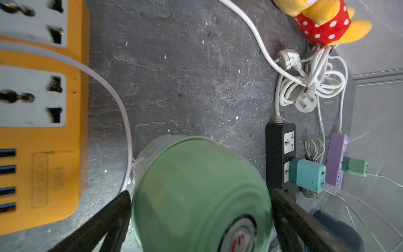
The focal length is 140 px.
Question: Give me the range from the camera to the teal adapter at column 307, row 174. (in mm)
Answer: approx. 232 millimetres

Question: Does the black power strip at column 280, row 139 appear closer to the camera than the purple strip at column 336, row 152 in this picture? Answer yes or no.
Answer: yes

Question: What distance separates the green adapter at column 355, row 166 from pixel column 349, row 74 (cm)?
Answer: approx. 34.3 centimetres

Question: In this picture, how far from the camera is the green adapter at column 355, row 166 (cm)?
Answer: approx. 39.4 centimetres

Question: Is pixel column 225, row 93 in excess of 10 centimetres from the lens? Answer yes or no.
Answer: yes

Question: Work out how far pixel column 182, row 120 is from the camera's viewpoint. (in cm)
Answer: approx. 17.6 centimetres

